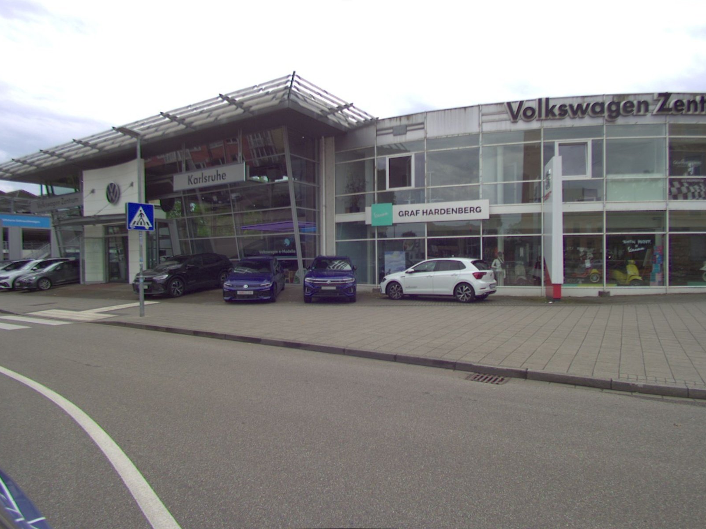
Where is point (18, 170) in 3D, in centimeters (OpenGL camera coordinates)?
(-2059, 562, -2694)

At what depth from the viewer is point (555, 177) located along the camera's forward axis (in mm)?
14259

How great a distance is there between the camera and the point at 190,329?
9.88 m

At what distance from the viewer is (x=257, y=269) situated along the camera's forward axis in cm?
1785

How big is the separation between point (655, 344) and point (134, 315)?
12847 millimetres

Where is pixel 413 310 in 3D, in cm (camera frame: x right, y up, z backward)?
(173, -128, -1267)

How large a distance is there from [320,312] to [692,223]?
15525 mm

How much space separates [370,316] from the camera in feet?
38.0

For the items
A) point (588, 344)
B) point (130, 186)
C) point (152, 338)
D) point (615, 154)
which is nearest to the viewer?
point (588, 344)

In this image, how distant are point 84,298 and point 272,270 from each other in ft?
31.7

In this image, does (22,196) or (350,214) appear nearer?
(350,214)

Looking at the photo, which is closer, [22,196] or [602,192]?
[602,192]

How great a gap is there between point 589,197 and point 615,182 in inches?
80.6

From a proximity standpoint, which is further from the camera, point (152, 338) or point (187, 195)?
point (187, 195)

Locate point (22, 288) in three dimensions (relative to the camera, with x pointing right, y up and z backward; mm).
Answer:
(-17338, -1235, -22970)

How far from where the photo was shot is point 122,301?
1713cm

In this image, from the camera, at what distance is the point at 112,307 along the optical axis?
51.3ft

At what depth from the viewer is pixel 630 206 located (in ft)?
53.0

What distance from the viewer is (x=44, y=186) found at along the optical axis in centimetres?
2972

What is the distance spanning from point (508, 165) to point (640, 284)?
6.66 metres

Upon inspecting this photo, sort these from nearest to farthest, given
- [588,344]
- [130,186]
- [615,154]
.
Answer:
[588,344] < [615,154] < [130,186]

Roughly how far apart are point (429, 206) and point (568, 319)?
26.7ft

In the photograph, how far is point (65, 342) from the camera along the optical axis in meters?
8.91
